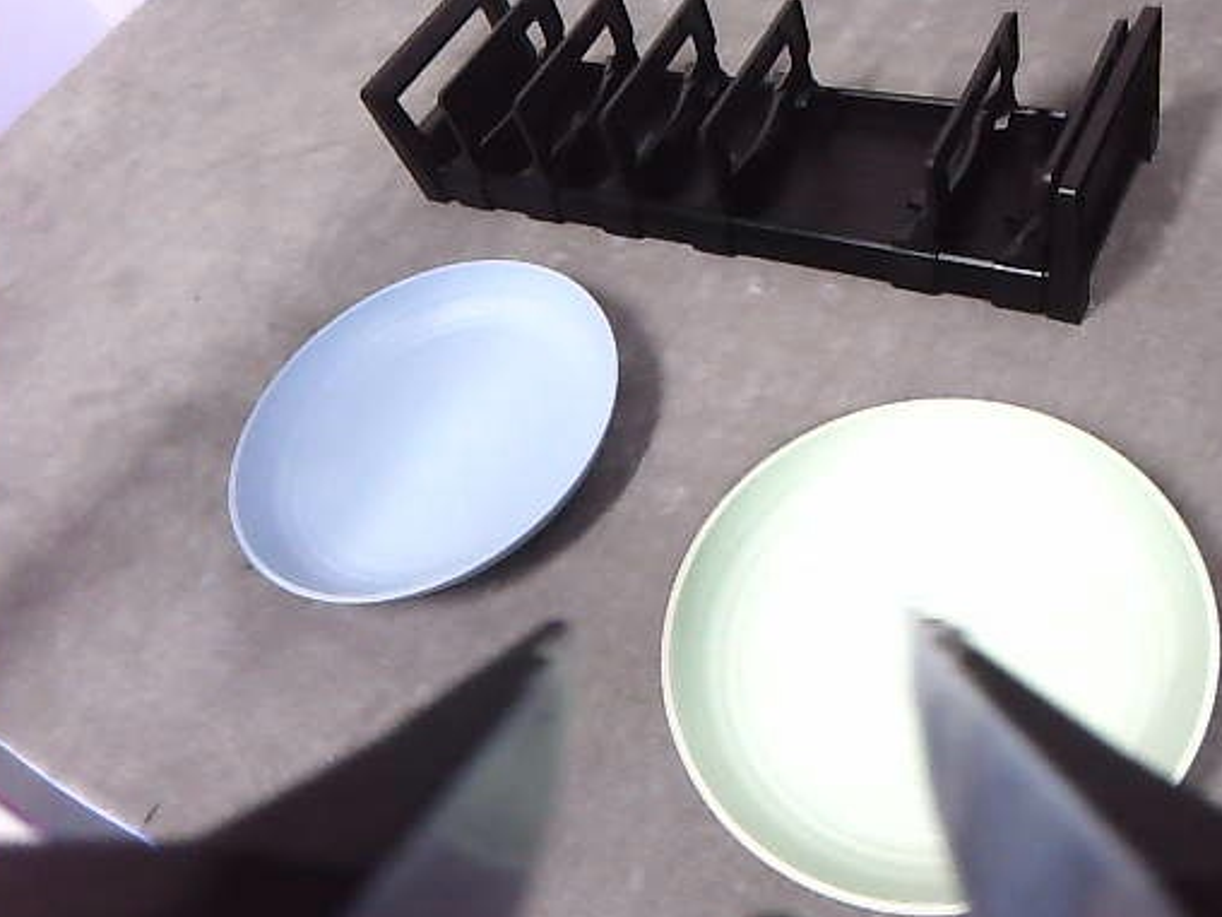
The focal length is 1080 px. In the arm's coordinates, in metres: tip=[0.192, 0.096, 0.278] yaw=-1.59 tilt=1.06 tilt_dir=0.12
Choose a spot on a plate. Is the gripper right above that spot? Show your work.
Plate: at (985, 516)
Where the gripper would land: below the picture
Offset right in the picture ≈ 0.033 m
Offset up in the picture ≈ 0.189 m
Picture right, in the arm's axes = (cos(yaw), sin(yaw)) = (cos(-1.59), sin(-1.59)) = (-0.019, -1.000)
Picture up, in the arm's axes = (-sin(yaw), cos(yaw)) = (1.000, -0.019)
Move = offset right × picture right + offset up × picture up = 0.033 × (-0.019, -1.000) + 0.189 × (1.000, -0.019) = (0.188, -0.037) m
Goal = tip + move = (0.192, 0.096) + (0.188, -0.037) = (0.380, 0.059) m
Length of the move = √(0.188² + (-0.037)²) = 0.192 m
Lined up (within 0.02 m)? 0.192 ≥ 0.02, so no
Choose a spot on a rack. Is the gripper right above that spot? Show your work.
Rack: at (985, 196)
Where the gripper would land: below the picture
Offset right in the picture ≈ 0.056 m
Offset up in the picture ≈ 0.364 m
Picture right, in the arm's axes = (cos(yaw), sin(yaw)) = (cos(-1.59), sin(-1.59)) = (-0.019, -1.000)
Picture up, in the arm's axes = (-sin(yaw), cos(yaw)) = (1.000, -0.019)
Move = offset right × picture right + offset up × picture up = 0.056 × (-0.019, -1.000) + 0.364 × (1.000, -0.019) = (0.363, -0.063) m
Goal = tip + move = (0.192, 0.096) + (0.363, -0.063) = (0.555, 0.033) m
Length of the move = √(0.363² + (-0.063)²) = 0.368 m
Lined up (within 0.02 m)? 0.368 ≥ 0.02, so no
